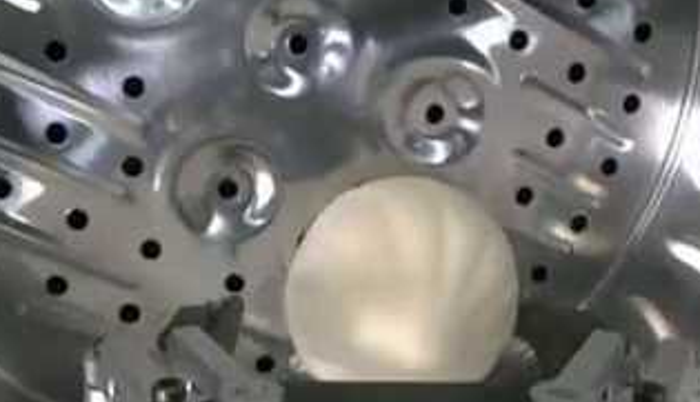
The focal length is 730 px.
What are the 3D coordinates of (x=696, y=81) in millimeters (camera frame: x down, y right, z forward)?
(-42, 121, 251)

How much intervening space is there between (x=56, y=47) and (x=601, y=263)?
0.649 ft

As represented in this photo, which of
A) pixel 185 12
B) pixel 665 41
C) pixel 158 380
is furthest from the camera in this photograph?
pixel 665 41

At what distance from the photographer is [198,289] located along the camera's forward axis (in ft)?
0.80

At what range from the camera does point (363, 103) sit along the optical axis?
9.25 inches

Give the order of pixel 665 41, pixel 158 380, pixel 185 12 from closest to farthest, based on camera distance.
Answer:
pixel 158 380
pixel 185 12
pixel 665 41

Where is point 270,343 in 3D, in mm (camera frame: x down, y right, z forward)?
(50, -29, 266)

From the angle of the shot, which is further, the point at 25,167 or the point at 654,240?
the point at 654,240

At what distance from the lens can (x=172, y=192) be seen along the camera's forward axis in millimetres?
233

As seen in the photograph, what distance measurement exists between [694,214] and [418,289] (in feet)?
0.32

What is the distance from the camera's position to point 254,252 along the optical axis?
0.798 feet

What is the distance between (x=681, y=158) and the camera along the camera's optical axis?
256 mm

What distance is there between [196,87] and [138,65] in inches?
0.73

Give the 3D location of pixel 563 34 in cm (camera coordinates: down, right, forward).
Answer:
(-5.6, 7.2, 24.2)

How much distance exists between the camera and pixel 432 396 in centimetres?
16.4

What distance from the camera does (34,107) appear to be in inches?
8.61

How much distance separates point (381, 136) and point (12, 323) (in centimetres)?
13.3

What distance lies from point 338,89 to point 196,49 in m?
0.05

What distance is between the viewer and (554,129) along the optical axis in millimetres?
254

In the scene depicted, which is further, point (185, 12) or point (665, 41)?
point (665, 41)

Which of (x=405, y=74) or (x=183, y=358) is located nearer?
(x=183, y=358)

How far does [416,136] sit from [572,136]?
2.23 inches

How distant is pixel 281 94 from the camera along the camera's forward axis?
9.05 inches
